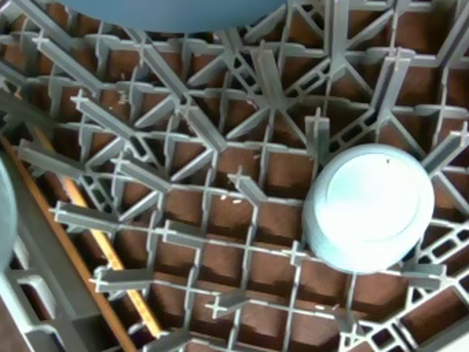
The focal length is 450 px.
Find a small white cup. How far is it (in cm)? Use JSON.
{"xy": [367, 208], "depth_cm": 21.8}
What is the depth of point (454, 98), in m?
0.297
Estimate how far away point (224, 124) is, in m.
0.344
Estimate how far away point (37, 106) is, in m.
0.390
